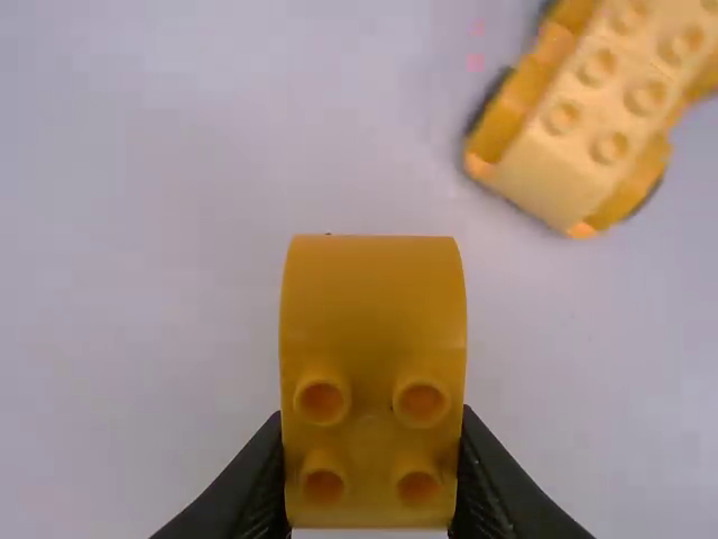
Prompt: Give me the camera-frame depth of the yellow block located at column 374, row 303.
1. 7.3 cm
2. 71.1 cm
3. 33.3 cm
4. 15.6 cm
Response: 1

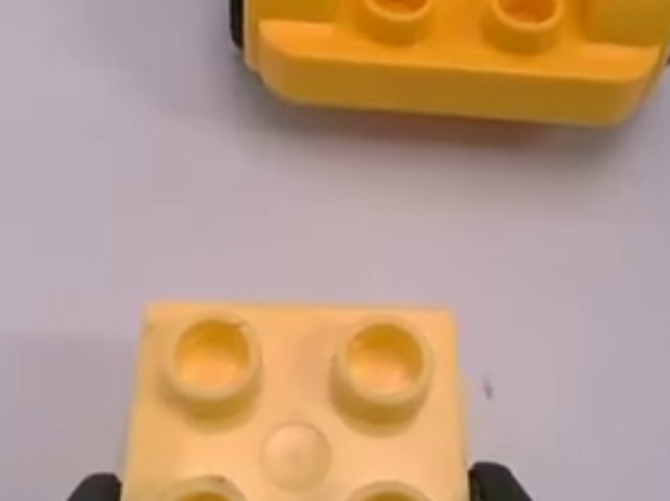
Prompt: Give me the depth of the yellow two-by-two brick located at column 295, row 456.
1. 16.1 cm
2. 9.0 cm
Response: 2

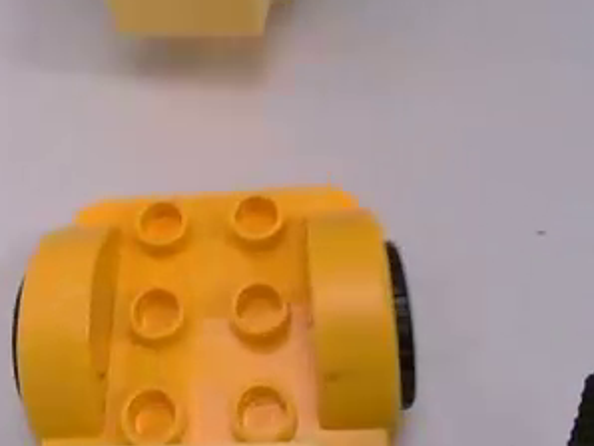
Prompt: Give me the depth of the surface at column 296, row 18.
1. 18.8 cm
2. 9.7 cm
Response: 1

